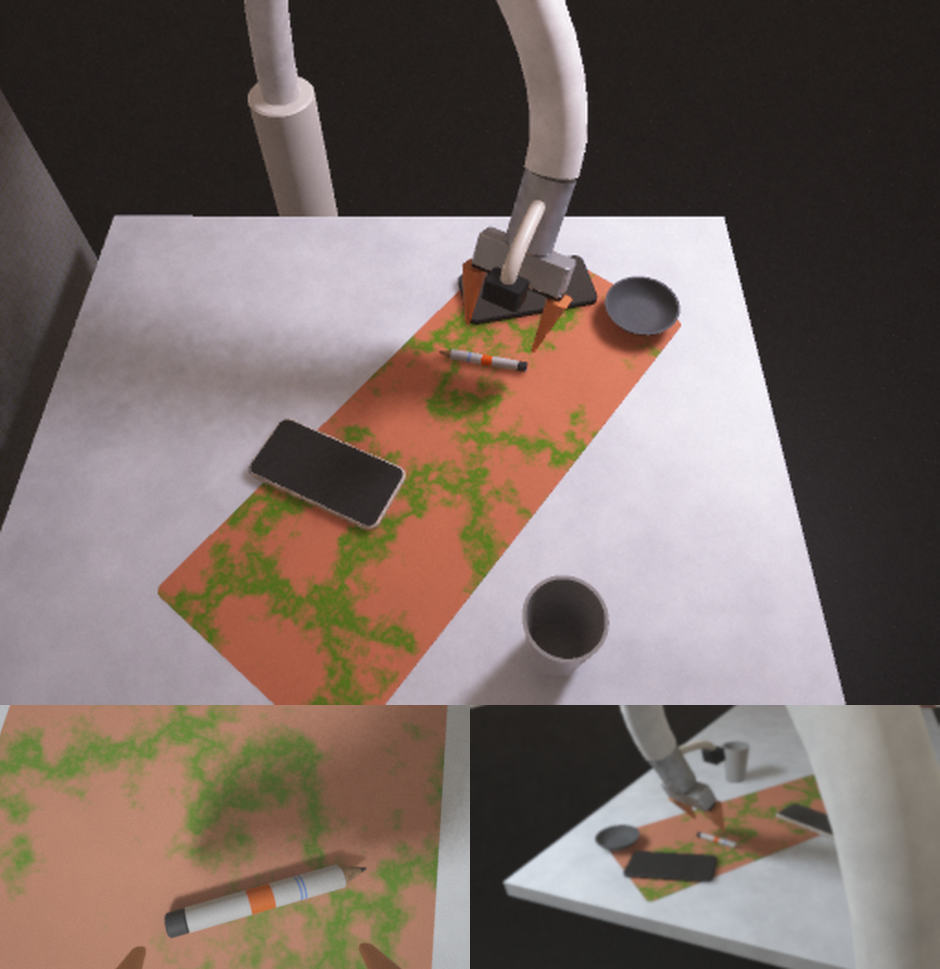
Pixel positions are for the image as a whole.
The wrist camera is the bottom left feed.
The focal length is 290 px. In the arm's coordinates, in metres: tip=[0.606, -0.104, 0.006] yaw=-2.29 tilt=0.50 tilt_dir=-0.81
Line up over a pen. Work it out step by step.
Pen: pixel (258, 899)
Where the gripper would land: (239, 921)
Error right in the picture ≈ 0.007 m
Error up in the picture ≈ 0.012 m
Picture right, in the arm's axes = (cos(yaw), sin(yaw)) = (cos(-2.29), sin(-2.29)) = (-0.659, -0.752)
Picture up, in the arm's axes = (-sin(yaw), cos(yaw)) = (0.752, -0.659)
Move = error right × picture right + error up × picture up = 0.007 × (-0.659, -0.752) + 0.012 × (0.752, -0.659) = (0.004, -0.013) m
Goal = tip + move = (0.606, -0.104) + (0.004, -0.013) = (0.610, -0.117) m
Distance to move = √(0.004² + (-0.013)²) = 0.014 m
Lined up to begin with (within 0.02 m)? 0.014 < 0.02, so yes
